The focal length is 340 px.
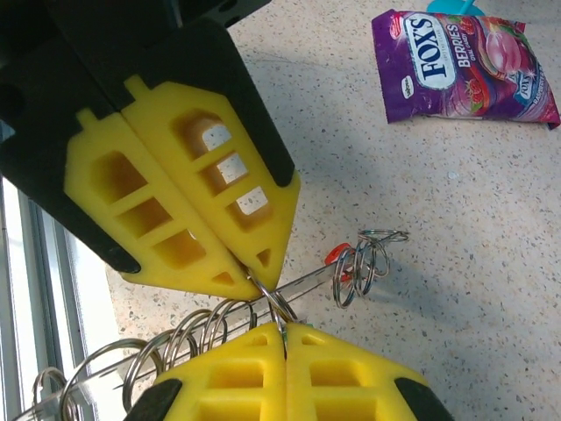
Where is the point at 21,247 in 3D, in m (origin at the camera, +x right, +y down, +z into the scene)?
(-0.174, 0.023, 0.227)

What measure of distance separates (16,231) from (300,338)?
0.787 ft

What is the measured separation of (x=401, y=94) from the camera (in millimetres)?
311

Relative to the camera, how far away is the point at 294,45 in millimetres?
336

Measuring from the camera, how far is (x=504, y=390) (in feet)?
0.737

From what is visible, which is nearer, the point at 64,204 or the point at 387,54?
the point at 64,204

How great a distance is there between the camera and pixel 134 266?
8.2 cm

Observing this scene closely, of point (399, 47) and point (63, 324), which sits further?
point (399, 47)

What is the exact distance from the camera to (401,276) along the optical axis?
0.249 metres

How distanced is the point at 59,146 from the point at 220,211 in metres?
0.035

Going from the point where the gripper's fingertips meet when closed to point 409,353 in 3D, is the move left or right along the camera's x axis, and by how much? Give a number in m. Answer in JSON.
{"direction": "right", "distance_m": 0.084}

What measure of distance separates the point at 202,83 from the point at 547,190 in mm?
340

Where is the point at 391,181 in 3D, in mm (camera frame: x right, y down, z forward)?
(90, -26, 283)

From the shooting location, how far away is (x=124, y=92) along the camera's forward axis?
0.065 meters

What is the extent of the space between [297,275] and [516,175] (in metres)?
0.220

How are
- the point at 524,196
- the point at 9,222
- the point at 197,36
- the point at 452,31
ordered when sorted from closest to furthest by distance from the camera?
the point at 197,36 < the point at 9,222 < the point at 524,196 < the point at 452,31

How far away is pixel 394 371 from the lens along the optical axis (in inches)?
2.58

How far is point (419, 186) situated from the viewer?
28.4 cm

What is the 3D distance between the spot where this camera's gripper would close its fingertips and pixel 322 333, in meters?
0.014

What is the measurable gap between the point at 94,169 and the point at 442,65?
32.3cm

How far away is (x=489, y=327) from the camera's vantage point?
0.241 m

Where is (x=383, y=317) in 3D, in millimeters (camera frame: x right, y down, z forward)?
(70, 71, 236)

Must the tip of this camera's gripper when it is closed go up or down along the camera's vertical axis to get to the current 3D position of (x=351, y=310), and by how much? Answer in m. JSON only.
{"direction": "down", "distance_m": 0.032}

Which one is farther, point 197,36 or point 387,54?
point 387,54

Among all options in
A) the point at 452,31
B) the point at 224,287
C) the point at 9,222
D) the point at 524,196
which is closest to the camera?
the point at 224,287

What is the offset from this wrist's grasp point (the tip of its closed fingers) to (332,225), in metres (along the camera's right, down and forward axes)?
(0.037, -0.026, 0.167)
